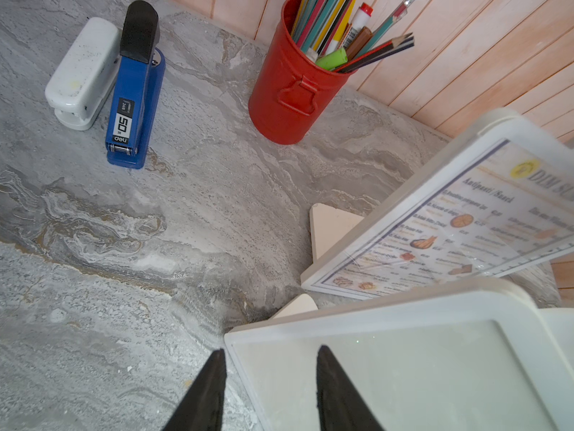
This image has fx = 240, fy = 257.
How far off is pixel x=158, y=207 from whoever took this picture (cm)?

23.8

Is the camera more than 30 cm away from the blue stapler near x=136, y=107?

No

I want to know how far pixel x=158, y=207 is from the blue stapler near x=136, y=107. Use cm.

8.9

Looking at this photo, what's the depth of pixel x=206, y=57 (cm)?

31.8

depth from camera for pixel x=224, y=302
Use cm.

23.9

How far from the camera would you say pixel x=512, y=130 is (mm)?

134

